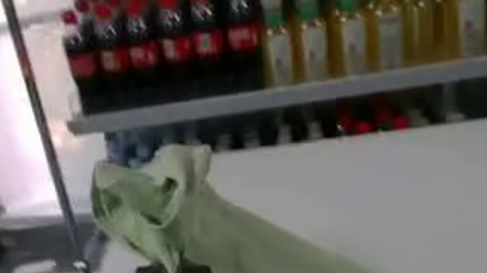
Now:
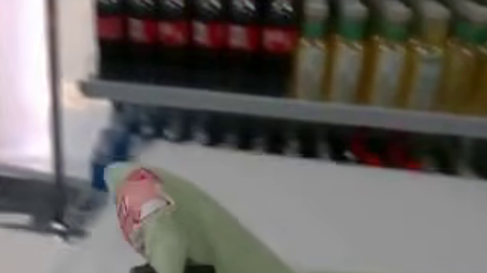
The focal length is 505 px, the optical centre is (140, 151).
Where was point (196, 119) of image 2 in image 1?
[186, 130]
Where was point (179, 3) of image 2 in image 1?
[142, 26]
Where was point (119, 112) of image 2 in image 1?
[112, 141]
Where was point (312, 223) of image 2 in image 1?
[307, 202]
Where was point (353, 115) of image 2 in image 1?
[332, 89]
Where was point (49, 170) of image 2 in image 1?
[58, 212]
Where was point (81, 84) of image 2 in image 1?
[70, 124]
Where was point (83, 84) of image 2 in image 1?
[71, 124]
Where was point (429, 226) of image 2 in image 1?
[416, 178]
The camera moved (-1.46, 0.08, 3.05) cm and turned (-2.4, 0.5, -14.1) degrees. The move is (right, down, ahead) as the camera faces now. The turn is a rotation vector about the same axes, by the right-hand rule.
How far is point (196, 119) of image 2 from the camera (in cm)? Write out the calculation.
Match in image 1: (186, 130)
Lens distortion: small
Corrected for the turn = (186, 130) rotated by (2.4, -0.5, 14.1) degrees = (188, 120)
Disparity in x = 188 - 196 = -8 px, too small to triangulate
Depth ≈ 126.1 cm
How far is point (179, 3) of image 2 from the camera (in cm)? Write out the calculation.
Match in image 1: (142, 26)
Lens distortion: small
Corrected for the turn = (142, 26) rotated by (2.4, -0.5, 14.1) degrees = (171, 7)
Disparity in x = 171 - 179 = -8 px, too small to triangulate
Depth ≈ 102.5 cm
